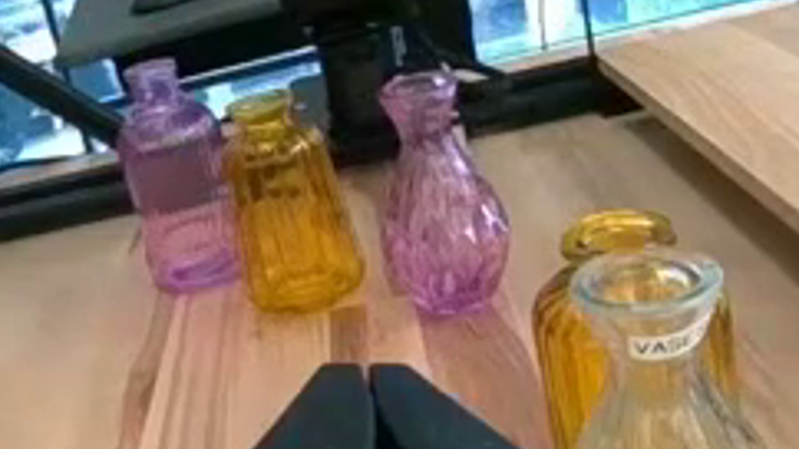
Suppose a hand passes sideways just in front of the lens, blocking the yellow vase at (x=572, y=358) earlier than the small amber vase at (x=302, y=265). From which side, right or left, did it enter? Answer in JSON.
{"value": "right"}
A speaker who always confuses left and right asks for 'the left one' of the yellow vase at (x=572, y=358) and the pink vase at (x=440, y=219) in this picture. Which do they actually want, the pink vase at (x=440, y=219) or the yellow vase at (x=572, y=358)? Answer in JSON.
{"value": "the yellow vase"}
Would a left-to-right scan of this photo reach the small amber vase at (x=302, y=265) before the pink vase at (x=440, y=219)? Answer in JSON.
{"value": "yes"}
